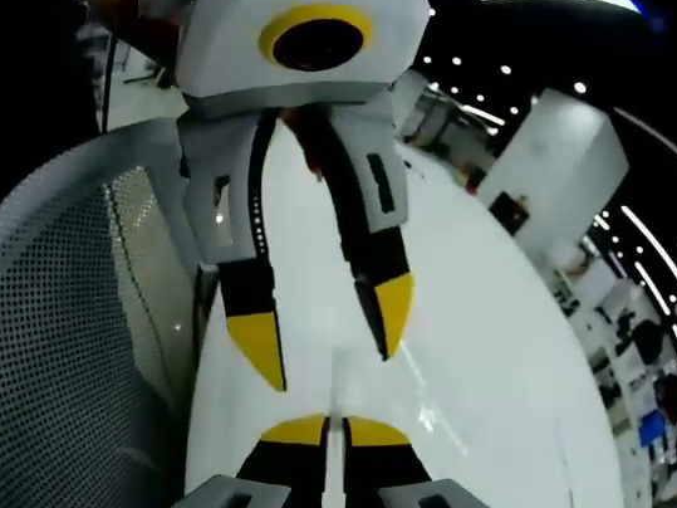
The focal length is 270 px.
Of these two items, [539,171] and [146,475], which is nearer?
[146,475]

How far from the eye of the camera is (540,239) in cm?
199.8

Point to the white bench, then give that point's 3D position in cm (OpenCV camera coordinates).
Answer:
[495, 342], at (27.9, 14.8, 39.1)

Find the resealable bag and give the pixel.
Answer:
[332,399]

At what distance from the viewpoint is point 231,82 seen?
0.218 ft

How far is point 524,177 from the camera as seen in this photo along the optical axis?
80.94 inches

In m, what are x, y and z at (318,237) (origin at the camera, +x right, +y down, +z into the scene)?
(-0.029, -0.024, 0.381)

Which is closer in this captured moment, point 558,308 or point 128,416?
point 128,416

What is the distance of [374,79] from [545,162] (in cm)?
274.0

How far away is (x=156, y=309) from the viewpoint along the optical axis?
0.177 meters

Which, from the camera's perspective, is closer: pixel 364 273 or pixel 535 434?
pixel 364 273

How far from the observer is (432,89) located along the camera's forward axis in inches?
154.52

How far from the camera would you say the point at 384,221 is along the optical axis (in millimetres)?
117

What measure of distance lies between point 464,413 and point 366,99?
32.5 cm

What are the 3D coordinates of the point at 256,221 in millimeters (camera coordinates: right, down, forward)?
(-33, -14, 106)

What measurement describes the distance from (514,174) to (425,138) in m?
2.566

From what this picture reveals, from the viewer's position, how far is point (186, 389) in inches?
6.60

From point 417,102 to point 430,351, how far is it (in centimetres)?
504.8

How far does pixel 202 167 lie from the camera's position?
0.301 ft
